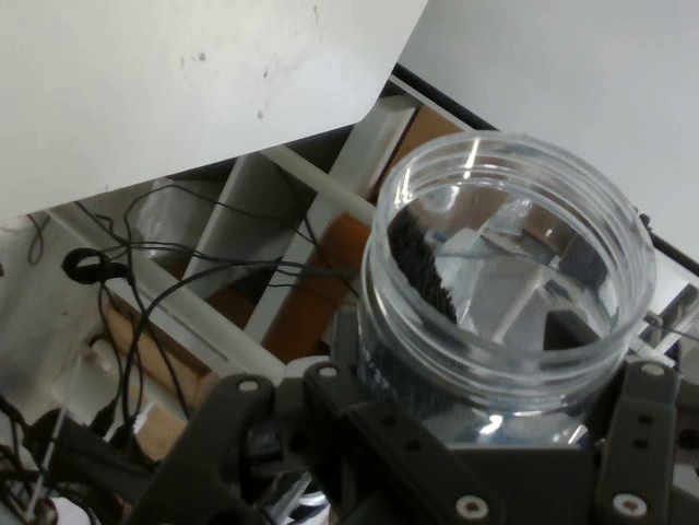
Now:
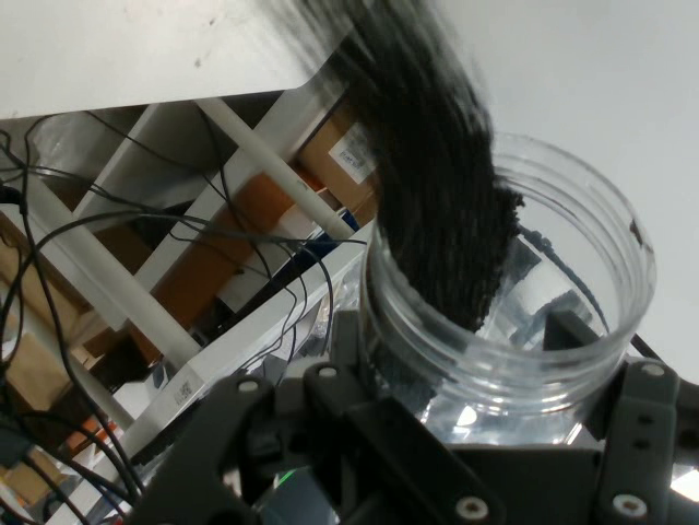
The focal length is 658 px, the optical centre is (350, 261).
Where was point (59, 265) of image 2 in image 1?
[172, 332]
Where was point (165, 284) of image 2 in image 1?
[273, 334]
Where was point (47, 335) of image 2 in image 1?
[173, 403]
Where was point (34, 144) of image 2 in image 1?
[136, 228]
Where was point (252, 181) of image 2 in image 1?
[335, 222]
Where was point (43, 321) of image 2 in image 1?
[165, 387]
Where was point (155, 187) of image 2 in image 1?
[249, 246]
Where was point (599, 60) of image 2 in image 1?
[659, 33]
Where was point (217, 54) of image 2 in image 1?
[276, 103]
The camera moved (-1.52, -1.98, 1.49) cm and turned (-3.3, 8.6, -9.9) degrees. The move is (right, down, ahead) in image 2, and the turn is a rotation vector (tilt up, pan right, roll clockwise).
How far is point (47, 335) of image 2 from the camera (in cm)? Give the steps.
In image 1: (173, 403)
Lens distortion: small
With the camera's turn undone = (173, 403) rotated by (3.3, -8.6, 9.9) degrees = (44, 328)
Disparity in y = 328 - 335 = -7 px, too small to triangulate
Estimated depth ≈ 175.2 cm
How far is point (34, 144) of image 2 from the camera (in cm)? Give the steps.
In image 1: (136, 228)
Lens distortion: small
With the camera's turn undone = (136, 228) rotated by (3.3, -8.6, 9.9) degrees = (32, 139)
Disparity in y = 139 - 144 = -5 px, too small to triangulate
Estimated depth ≈ 147.9 cm
